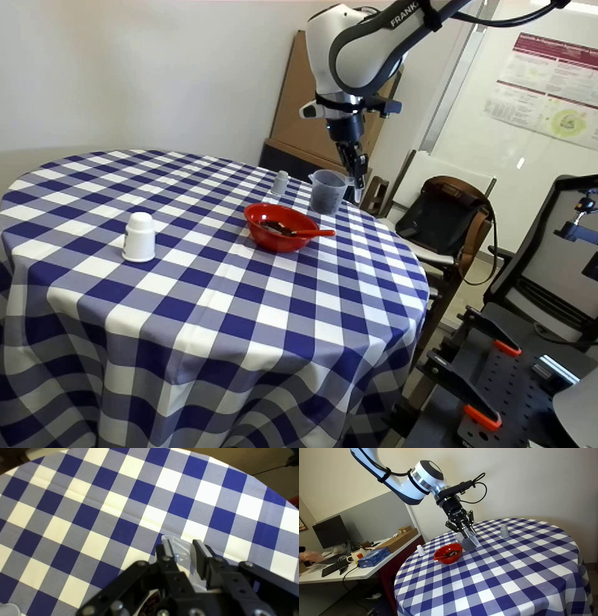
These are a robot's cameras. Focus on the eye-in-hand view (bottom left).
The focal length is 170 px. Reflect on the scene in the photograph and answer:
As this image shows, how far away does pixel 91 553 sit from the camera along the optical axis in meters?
0.314

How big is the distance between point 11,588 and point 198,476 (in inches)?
15.88

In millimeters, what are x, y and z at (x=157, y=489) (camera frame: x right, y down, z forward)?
(16, -84, 339)

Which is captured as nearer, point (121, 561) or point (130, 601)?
point (130, 601)

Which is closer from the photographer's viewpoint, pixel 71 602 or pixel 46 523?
pixel 71 602

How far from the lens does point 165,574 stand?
0.103 metres

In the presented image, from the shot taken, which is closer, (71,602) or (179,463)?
(71,602)

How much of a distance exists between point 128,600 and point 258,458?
4.743 feet

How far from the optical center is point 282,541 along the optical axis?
1.013 ft

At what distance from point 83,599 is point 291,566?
1.197 ft

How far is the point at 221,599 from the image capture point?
91 mm

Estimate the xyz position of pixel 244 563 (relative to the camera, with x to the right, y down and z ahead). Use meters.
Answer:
(0.068, 0.022, 0.123)

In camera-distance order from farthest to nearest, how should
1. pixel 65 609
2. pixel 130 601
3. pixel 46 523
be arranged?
pixel 46 523
pixel 65 609
pixel 130 601

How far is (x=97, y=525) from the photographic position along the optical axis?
325 millimetres

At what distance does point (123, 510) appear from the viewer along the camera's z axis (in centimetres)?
33.0

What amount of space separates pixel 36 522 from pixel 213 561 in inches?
13.23

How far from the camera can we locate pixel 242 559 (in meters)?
0.303

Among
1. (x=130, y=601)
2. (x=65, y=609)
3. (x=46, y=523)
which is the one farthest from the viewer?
(x=46, y=523)

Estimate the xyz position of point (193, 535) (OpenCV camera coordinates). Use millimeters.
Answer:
(82, 7, 316)

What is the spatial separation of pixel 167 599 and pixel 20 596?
12.69 inches

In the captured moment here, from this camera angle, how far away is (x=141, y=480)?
34.4 centimetres

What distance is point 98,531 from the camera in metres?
0.322

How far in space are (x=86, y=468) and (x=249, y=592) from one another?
360mm
